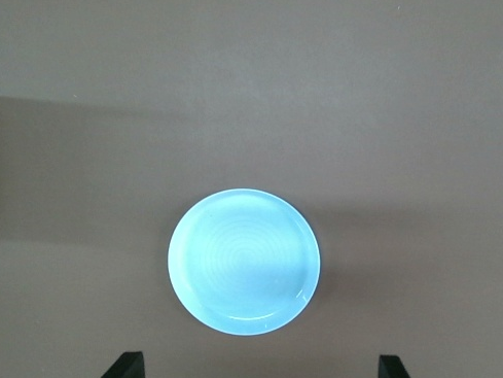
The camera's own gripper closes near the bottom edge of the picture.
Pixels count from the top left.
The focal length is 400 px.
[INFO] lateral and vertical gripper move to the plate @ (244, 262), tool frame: 45 millimeters left / 32 millimeters down.
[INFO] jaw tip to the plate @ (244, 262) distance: 340 millimeters.
